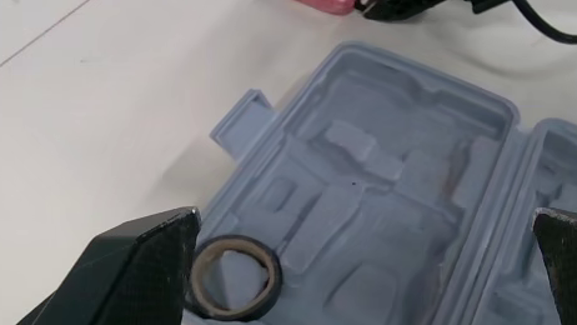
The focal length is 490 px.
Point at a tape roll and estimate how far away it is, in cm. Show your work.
Location: (201, 303)
Edge pixels: (228, 320), (244, 236)
Size in the image = √((244 − 228)² + (320 − 236)²) = 86 px
Real size ≈ 4.0 cm
Distance from the camera = focal length × real size / size in the image = 490 × 4.0 / 86 = 22.8 cm
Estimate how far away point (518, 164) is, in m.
0.266
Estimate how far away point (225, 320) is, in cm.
21.5
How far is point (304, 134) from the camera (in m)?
0.282
